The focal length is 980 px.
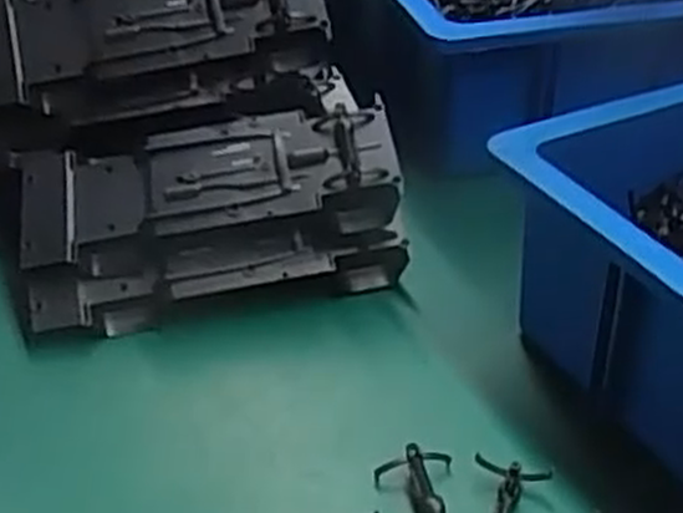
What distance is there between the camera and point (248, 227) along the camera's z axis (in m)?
0.523

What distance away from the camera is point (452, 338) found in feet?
1.723

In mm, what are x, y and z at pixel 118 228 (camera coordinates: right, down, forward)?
(-113, -14, 526)

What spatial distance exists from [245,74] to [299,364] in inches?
6.98

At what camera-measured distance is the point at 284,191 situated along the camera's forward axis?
0.524 metres

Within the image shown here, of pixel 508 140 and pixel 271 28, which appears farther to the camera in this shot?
pixel 271 28

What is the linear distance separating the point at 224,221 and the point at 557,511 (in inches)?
8.87

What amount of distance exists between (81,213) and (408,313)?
17.9cm

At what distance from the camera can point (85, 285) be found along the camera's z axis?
1.711 ft

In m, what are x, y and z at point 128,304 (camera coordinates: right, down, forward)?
(-0.108, 0.025, 0.523)

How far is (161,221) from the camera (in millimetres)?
526

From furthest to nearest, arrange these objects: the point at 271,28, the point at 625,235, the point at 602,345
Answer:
1. the point at 271,28
2. the point at 602,345
3. the point at 625,235

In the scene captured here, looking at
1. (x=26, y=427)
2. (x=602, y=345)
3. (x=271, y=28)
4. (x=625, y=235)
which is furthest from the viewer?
(x=271, y=28)

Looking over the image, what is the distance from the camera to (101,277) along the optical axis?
1.716 ft

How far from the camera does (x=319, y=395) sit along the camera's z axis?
491mm

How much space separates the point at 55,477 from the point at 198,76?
9.42 inches

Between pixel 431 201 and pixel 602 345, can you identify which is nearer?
pixel 602 345

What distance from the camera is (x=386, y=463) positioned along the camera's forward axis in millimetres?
442

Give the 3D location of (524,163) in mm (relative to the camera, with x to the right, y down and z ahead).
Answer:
(83, -42, 439)

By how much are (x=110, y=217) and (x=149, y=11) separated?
127 mm

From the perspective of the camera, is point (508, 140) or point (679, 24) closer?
point (508, 140)

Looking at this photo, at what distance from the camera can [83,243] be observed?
1.716ft

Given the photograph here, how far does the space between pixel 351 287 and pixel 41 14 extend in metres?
0.239
